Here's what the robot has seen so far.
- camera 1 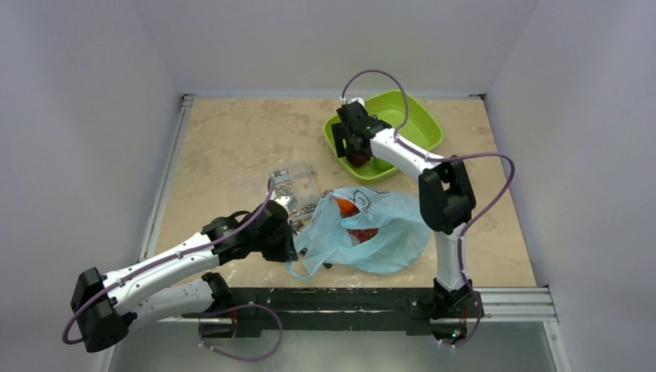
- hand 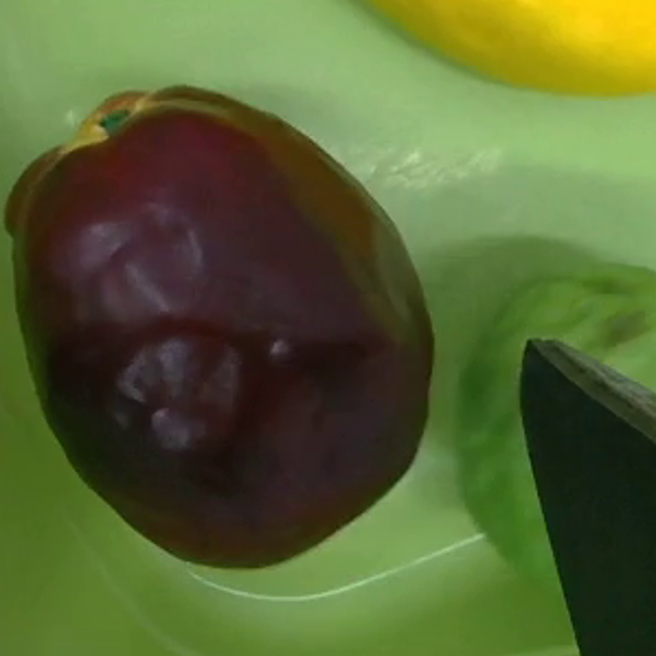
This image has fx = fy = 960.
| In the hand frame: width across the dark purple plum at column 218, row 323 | 81mm |
